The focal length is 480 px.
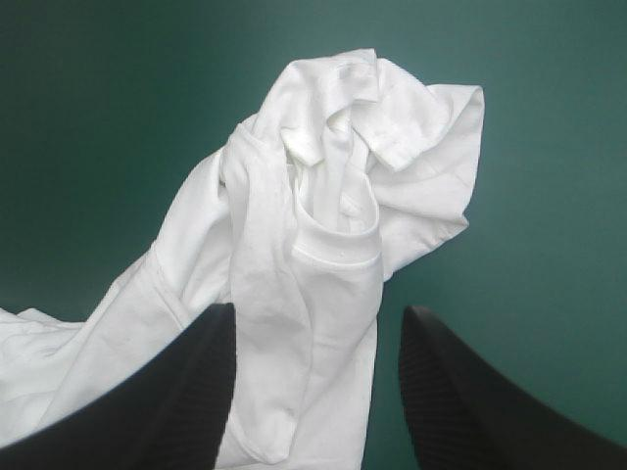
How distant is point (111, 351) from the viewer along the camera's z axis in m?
0.320

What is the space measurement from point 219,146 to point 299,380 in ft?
0.537

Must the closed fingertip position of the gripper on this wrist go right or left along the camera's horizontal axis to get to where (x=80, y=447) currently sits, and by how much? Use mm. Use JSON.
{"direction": "left", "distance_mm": 31}

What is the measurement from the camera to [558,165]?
0.301 metres

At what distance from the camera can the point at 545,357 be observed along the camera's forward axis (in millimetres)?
297

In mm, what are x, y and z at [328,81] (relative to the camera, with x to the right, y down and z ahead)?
(9, -75, 279)

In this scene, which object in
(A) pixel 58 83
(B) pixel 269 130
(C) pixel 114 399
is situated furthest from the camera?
(A) pixel 58 83

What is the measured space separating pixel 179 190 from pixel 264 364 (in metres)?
0.128

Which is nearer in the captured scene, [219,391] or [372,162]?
[219,391]

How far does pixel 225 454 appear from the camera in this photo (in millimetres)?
302

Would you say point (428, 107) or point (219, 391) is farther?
point (428, 107)

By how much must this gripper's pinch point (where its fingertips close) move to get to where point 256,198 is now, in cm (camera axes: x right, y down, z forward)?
(-3.5, -4.0, 16.3)

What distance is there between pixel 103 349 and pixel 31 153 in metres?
0.152

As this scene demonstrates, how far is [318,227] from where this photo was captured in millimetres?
283

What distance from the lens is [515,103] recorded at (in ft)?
1.005

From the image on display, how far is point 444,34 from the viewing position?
0.315 meters

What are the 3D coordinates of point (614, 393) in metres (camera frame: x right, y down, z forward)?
(0.179, 0.108, 0.290)

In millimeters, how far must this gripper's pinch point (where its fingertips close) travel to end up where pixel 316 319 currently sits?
184

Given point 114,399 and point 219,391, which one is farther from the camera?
point 219,391

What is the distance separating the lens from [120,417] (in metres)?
0.071

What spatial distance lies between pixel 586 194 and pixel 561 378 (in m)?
0.113

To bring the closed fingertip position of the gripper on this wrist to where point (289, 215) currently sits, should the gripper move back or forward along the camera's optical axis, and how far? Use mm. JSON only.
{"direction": "forward", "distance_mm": 165}

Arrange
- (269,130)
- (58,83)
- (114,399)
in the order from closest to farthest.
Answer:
1. (114,399)
2. (269,130)
3. (58,83)

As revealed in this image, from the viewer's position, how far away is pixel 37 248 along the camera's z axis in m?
0.350

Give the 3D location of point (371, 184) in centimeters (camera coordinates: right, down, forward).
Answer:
(3.7, -1.7, 30.1)

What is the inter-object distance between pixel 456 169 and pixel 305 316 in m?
0.131

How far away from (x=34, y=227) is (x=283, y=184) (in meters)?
0.194
